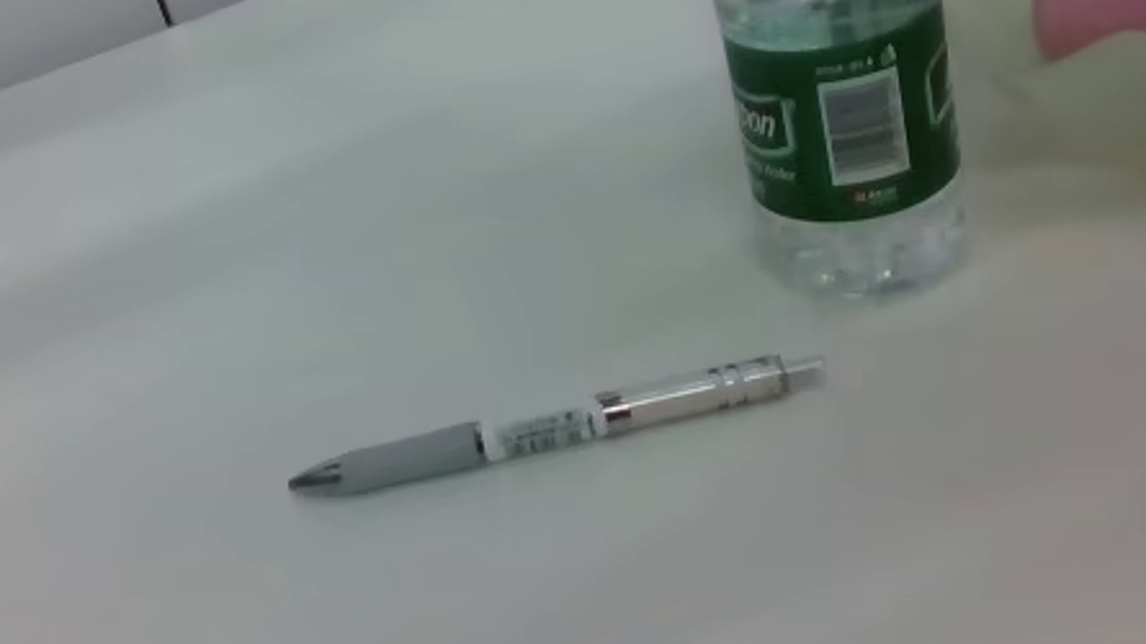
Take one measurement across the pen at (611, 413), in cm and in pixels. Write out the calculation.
Actual span: about 15.0 cm
Edge pixels: (289, 485), (822, 367)
Span in the image = sqrt((822 - 289)^2 + (485 - 367)^2) = 546 px
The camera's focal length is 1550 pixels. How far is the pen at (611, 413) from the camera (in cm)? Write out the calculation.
Distance from the camera = focal length * actual span / span in the image = 1550 * 15.0 / 546 = 42.6 cm
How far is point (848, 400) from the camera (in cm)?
41.0
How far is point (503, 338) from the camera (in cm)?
47.8
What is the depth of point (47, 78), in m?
0.809
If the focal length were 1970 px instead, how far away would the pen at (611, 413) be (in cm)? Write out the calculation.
Distance from the camera = focal length * actual span / span in the image = 1970 * 15.0 / 546 = 54.1 cm
